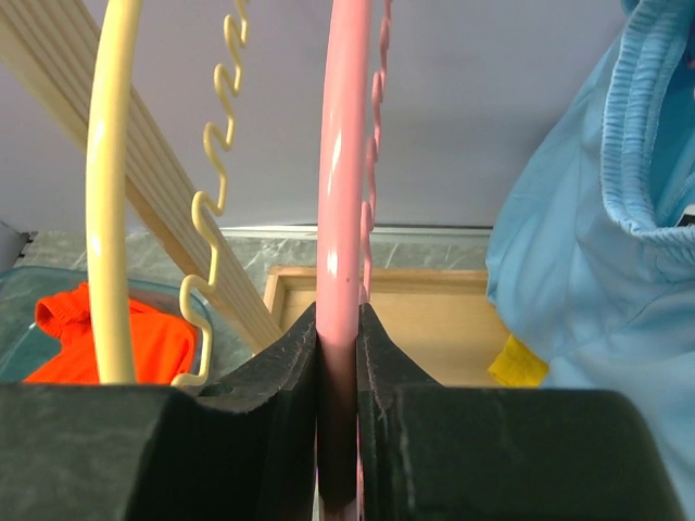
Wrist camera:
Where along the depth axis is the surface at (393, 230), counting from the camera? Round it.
about 69cm

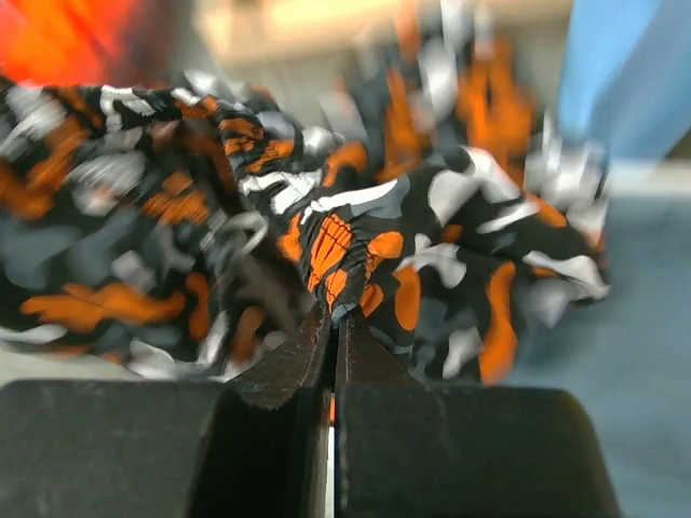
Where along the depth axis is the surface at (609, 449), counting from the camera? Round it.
about 26cm

